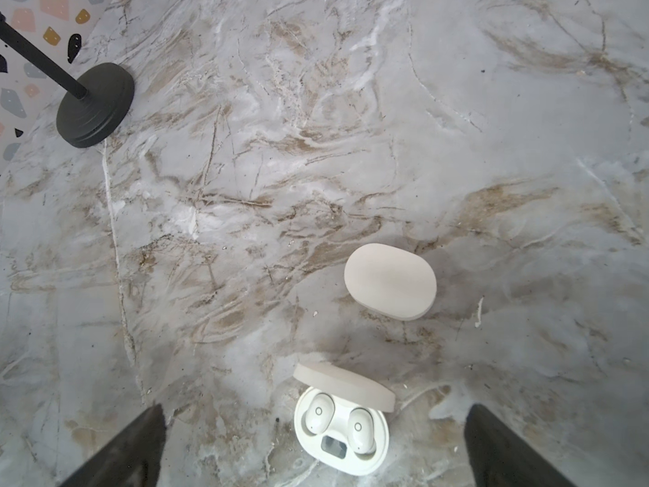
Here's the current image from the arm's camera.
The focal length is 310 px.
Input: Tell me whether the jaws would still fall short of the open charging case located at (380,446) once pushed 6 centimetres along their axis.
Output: No.
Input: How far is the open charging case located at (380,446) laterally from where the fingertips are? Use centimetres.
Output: Right by 4.0 centimetres.
